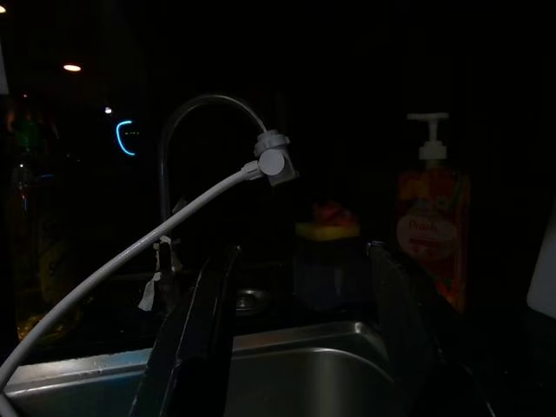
the spot at pixel <359, 358> distance from lens (cm) = 45
the spot at pixel <16, 215> camera range (cm) = 42
the spot at pixel <319, 324> depth (from camera) (cm) = 50
camera range gap the spot at pixel <353, 336> over the spot at pixel <62, 313> (cm) = 16
